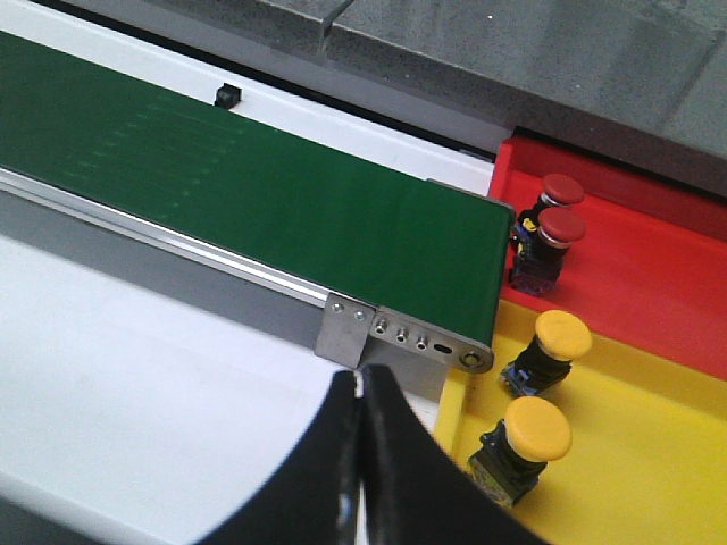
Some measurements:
the on-screen vertical direction for getting the yellow button at (536, 426) to the red button at (561, 187) is up
Considering only the image's vertical axis, the way the red button at (561, 187) lies from the red tray at (644, 277) is up.
The answer for where the yellow tray at (642, 474) is vertically in the image relative to the red tray at (644, 277) is down.
versus the red button at (561, 187), the yellow button at (536, 426) in camera depth: closer
toward the yellow button at (536, 426), the camera-relative depth direction for the red tray at (644, 277): closer
